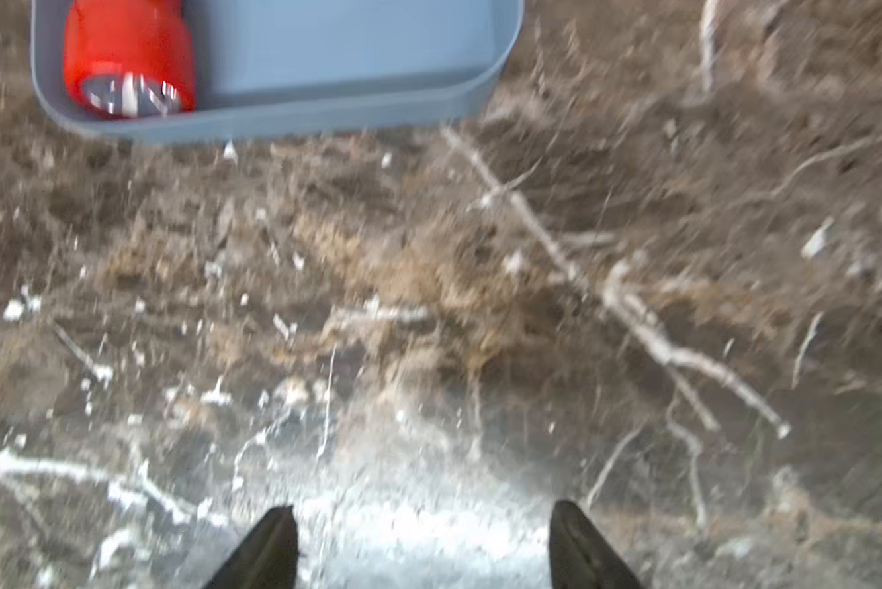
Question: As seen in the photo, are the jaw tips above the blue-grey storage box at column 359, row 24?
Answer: No.

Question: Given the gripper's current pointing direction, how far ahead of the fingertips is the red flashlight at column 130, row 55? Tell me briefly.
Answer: Roughly 11.7 centimeters ahead of the tips.

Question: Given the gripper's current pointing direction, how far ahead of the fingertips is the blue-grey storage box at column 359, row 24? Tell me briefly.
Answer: Roughly 15.9 centimeters ahead of the tips.

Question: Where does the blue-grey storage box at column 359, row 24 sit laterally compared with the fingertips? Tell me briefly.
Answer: 2.9 centimeters to the left, approximately.

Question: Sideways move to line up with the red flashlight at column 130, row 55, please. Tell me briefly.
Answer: Estimate: 11.0 centimeters to the left.

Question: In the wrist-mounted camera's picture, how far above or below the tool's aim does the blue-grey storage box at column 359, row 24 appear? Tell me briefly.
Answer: Estimate: 9.2 centimeters up.

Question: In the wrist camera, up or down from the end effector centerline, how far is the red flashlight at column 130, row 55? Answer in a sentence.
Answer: I'd say 8.2 centimeters up.

